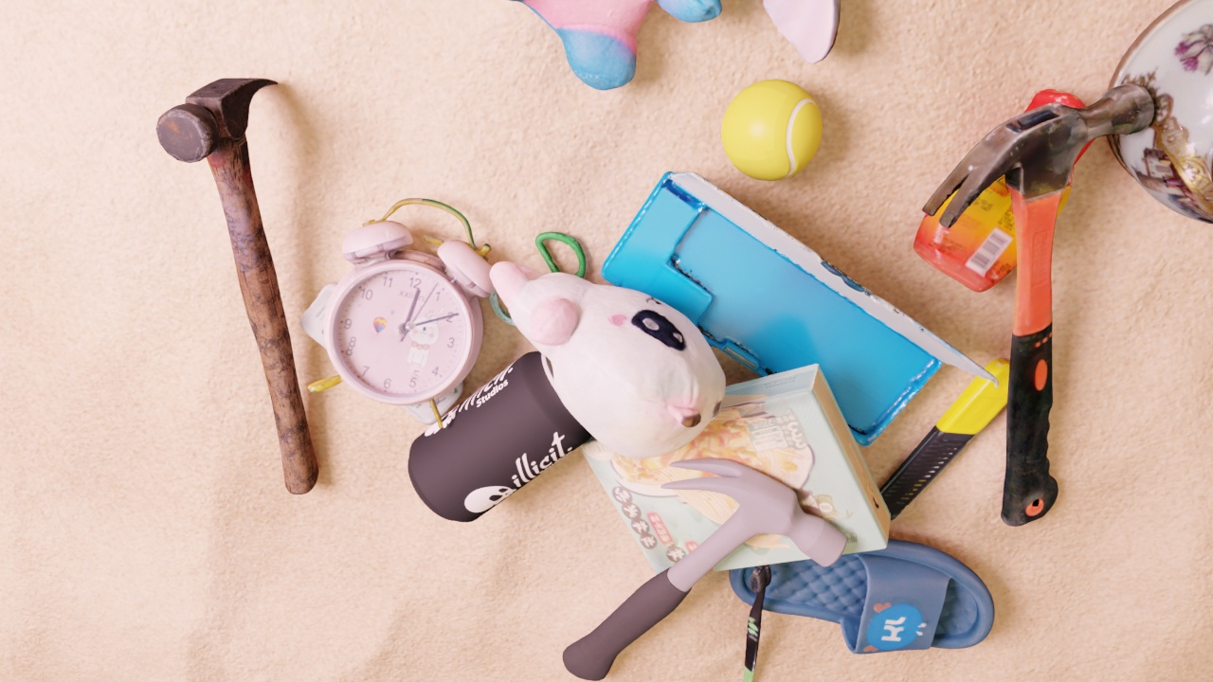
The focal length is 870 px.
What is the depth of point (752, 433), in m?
0.633
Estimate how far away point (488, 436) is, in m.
0.626
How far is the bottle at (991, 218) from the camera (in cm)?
58.2
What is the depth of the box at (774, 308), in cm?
59.5
